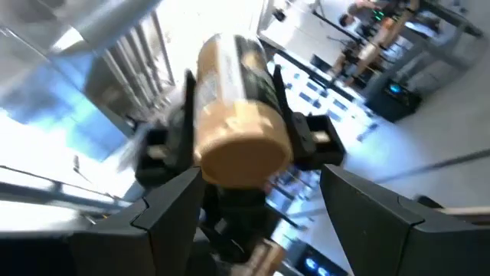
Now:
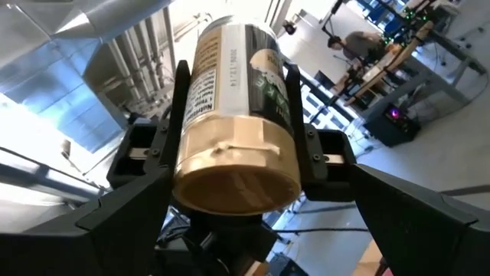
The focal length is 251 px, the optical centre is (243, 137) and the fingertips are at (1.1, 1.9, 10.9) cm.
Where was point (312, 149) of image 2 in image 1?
[301, 131]
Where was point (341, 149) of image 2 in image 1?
[327, 131]
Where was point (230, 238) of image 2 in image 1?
[240, 220]
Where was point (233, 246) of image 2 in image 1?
[244, 226]
